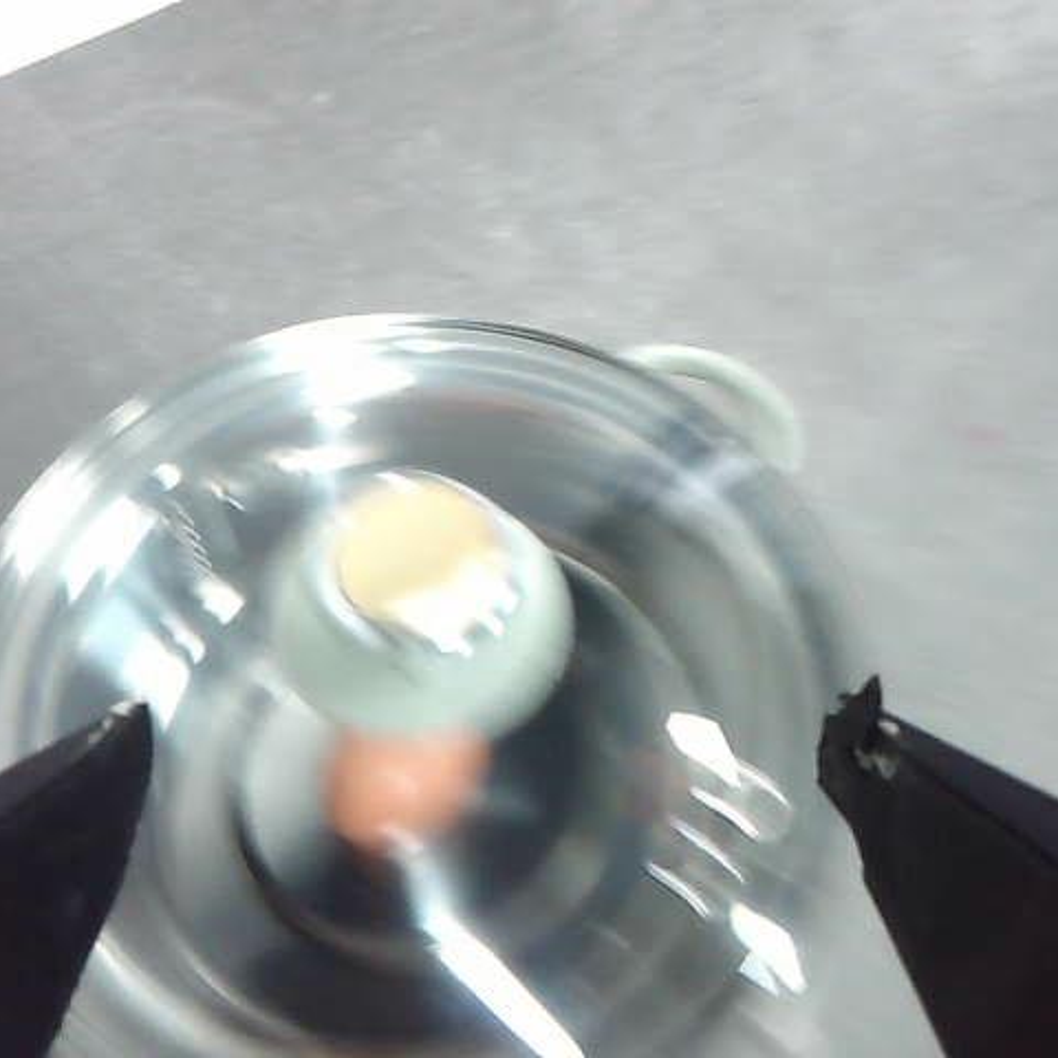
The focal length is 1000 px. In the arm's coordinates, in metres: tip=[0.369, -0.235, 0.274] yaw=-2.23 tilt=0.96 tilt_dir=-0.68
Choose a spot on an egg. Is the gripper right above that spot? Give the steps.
Egg: at (406, 781)
Where the gripper would land: (481, 1033)
Error right in the picture ~ -0.025 m
Error up in the picture ~ 0.064 m
Picture right, in the arm's axes = (cos(yaw), sin(yaw)) = (cos(-2.23), sin(-2.23)) = (-0.612, -0.790)
Picture up, in the arm's axes = (-sin(yaw), cos(yaw)) = (0.790, -0.612)
Move = error right * picture right + error up * picture up = -0.025 * (-0.612, -0.790) + 0.064 * (0.790, -0.612) = (0.066, -0.019) m
Target = tip + move = (0.369, -0.235) + (0.066, -0.019) = (0.435, -0.254) m
Length of the move = sqrt(0.066**2 + (-0.019)**2) = 0.069 m
Lined up (within 0.02 m)? 0.069 >= 0.02, so no
